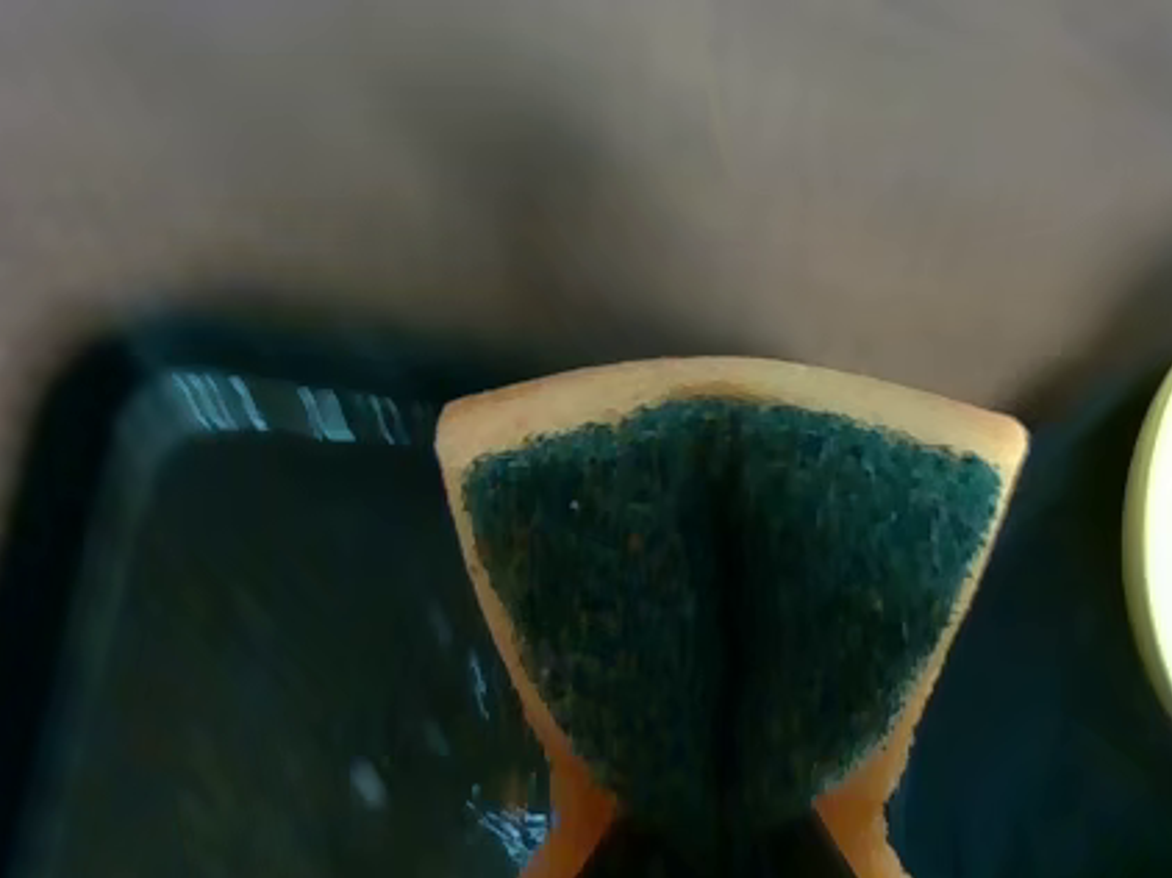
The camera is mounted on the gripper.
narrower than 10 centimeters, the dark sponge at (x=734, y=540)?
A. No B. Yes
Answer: B. Yes
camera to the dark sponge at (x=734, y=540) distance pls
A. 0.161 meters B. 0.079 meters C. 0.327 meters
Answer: B. 0.079 meters
